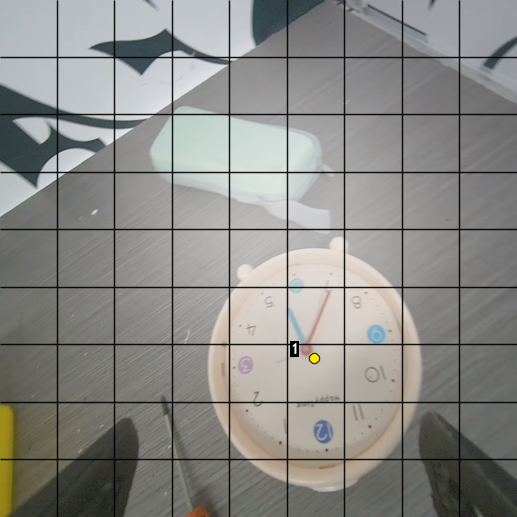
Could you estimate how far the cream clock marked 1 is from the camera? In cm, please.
The cream clock marked 1 sits about 17.6 cm away.

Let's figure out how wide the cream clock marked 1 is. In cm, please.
Somewhere near 12.1 cm.

